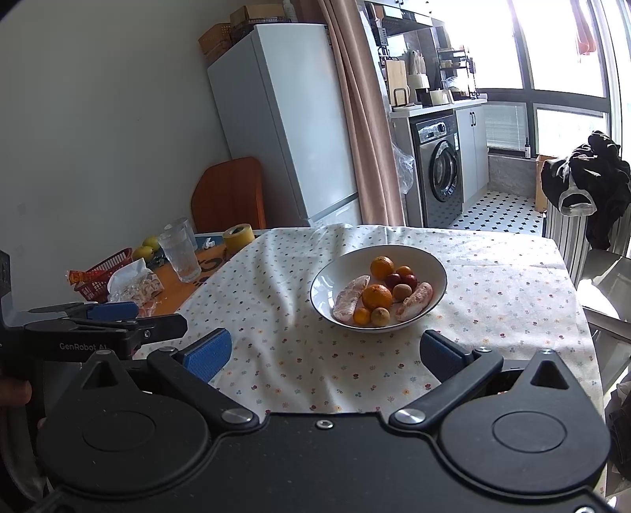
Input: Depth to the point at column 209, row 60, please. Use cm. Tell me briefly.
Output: It's roughly 117.1 cm from the lens.
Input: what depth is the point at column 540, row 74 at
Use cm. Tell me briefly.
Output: Maybe 161.0 cm.
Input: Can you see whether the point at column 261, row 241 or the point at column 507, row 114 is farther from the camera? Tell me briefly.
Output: The point at column 507, row 114 is further away.
